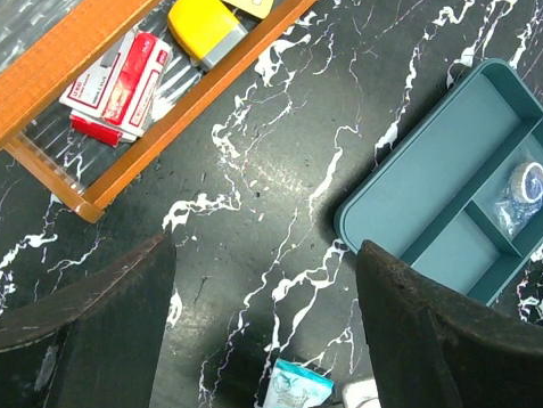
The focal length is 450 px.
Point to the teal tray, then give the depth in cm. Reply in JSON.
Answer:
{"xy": [425, 200], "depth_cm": 40.0}

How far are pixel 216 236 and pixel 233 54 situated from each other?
0.143m

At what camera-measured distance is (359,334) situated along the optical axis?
1.288ft

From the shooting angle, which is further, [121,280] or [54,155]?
[54,155]

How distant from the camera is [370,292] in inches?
5.04

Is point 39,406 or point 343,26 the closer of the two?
point 39,406

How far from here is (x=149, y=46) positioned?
0.305 m

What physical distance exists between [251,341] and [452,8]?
345mm

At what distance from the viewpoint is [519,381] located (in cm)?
5.3

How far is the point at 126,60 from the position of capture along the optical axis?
0.305 meters

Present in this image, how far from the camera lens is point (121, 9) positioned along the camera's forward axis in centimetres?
18.8

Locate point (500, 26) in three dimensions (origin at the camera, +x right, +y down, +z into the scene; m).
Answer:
(0.215, -0.166, 0.412)

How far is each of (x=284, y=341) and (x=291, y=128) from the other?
17.8cm

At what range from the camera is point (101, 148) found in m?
0.338

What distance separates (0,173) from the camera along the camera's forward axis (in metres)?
0.325

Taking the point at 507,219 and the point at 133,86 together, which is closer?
the point at 133,86

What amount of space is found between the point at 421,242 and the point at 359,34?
0.617ft

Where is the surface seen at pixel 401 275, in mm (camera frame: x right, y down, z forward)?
(31, 17, 108)
